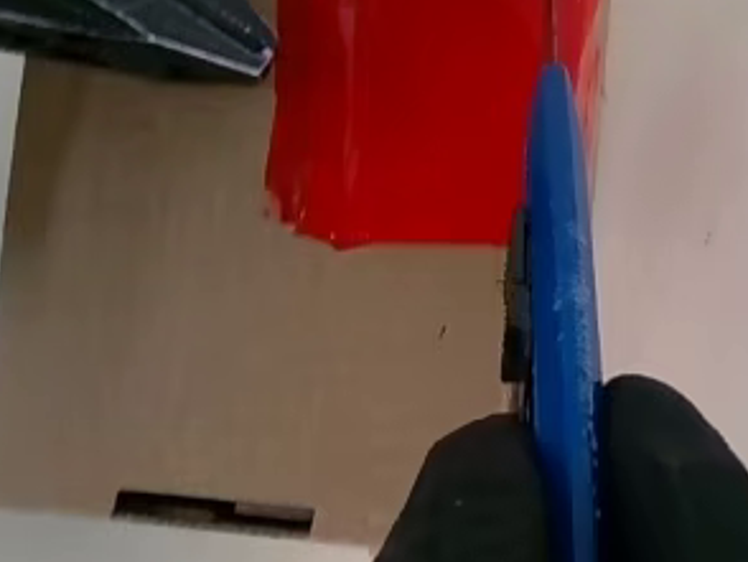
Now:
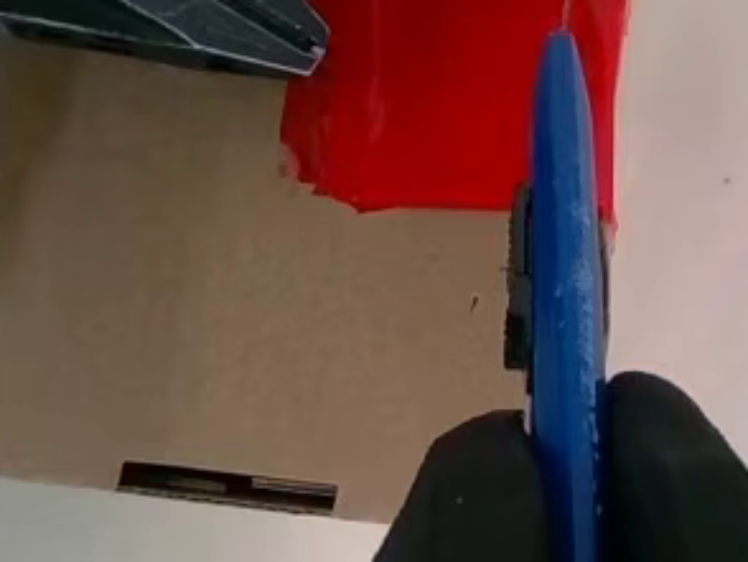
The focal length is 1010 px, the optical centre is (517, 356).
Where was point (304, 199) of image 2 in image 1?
[286, 238]
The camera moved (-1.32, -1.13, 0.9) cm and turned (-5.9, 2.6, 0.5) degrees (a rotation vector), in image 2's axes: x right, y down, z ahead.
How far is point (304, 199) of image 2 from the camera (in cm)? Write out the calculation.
Match in image 1: (286, 238)
Lens distortion: small
With the camera's turn undone = (286, 238) rotated by (5.9, -2.6, -0.5) degrees = (231, 131)
Disparity in x = 231 - 304 = -73 px
Pixels from centre = 231 - 517 = -286 px
Depth = (focal length · move right - pixels from centre · move ahead) / disparity = (1010 · (-1.32) - (-286) · 0.9) / (-73) = (-1333.2 - (-257.4)) / (-73) = -1075.8 / (-73) = 14.7 cm
